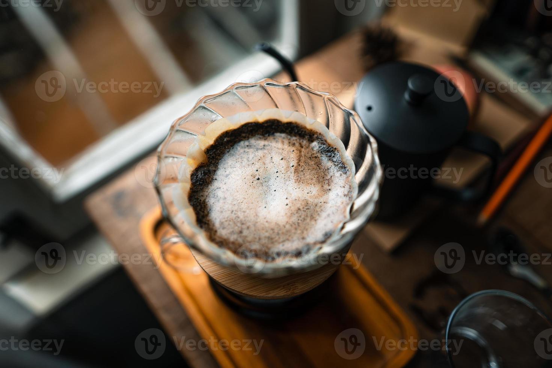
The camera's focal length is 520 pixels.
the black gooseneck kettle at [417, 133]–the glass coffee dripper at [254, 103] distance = 10.9 cm.
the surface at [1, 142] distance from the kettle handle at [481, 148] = 38.9 cm.
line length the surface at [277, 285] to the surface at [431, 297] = 15.2 cm.
